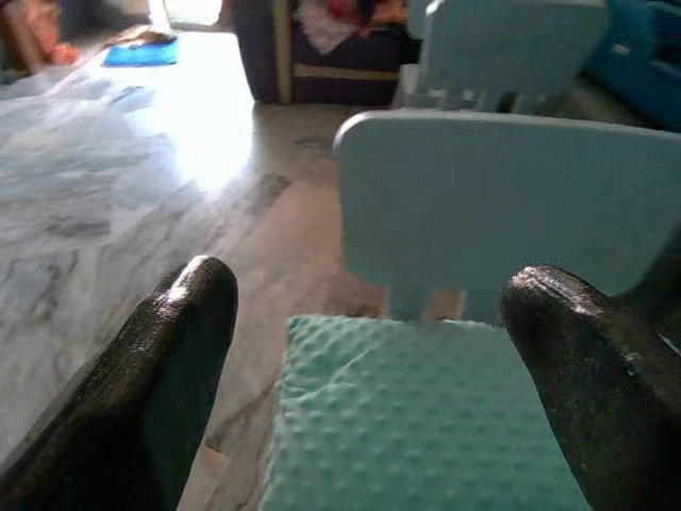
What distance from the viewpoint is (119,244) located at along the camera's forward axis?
1.19 meters

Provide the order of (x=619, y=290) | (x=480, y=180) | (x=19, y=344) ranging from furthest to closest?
(x=19, y=344), (x=619, y=290), (x=480, y=180)

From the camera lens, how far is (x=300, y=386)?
0.42 m

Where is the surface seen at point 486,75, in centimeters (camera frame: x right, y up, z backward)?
(31.2, 38.6, -92.9)

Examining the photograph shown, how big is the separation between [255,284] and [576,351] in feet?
3.48

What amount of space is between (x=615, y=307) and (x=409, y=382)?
347 mm

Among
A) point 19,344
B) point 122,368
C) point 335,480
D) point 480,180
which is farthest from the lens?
point 19,344

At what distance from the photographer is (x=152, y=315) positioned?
0.238ft

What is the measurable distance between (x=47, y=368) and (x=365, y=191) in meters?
0.85

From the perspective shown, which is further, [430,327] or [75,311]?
[75,311]

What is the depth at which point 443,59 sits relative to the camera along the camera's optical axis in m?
0.89

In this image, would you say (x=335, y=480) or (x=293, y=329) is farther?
(x=293, y=329)

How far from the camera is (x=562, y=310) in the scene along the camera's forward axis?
0.263 ft

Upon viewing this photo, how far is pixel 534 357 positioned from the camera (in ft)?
0.30

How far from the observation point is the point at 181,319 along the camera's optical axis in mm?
73

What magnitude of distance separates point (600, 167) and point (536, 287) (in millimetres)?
406

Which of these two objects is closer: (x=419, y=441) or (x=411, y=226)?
(x=419, y=441)

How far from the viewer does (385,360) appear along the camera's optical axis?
1.395ft

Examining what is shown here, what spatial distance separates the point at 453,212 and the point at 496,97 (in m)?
0.66

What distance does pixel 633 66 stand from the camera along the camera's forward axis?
0.92 meters

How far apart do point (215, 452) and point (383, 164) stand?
660 millimetres

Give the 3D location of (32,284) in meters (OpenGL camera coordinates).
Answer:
(-0.776, -0.081, -1.060)

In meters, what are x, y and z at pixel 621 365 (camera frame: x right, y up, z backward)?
(0.043, -0.017, -0.065)
